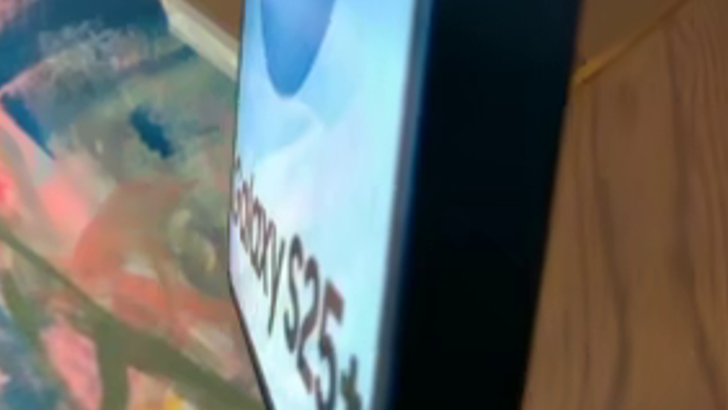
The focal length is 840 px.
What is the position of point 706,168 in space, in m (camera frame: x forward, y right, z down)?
(0.493, 0.190, -0.020)

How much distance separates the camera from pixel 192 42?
815 mm

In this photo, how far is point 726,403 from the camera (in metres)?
0.36

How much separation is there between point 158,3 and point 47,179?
29.9cm

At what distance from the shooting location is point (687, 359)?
0.40 meters

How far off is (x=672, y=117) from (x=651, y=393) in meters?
0.23

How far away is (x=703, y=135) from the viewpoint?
517 millimetres

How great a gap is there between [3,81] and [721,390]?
0.80 m

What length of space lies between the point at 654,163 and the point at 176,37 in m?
0.48

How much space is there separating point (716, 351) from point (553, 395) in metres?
0.10

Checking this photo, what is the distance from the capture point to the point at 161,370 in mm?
1134

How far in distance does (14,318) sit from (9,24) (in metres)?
0.47

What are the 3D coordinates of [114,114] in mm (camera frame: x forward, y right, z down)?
(896, -273, -99)

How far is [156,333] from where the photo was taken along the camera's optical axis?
1.09m

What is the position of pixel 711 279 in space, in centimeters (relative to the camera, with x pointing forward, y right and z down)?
(42.2, 16.6, 3.7)

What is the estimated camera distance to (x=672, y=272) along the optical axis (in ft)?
1.48

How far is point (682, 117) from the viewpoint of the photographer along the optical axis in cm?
55.3

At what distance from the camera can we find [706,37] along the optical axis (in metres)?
0.60
